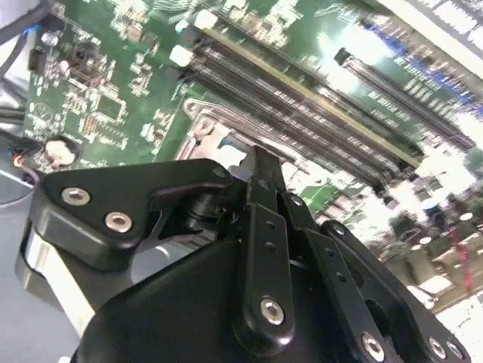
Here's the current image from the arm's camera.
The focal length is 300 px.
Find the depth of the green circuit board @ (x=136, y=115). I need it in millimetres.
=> 192 mm
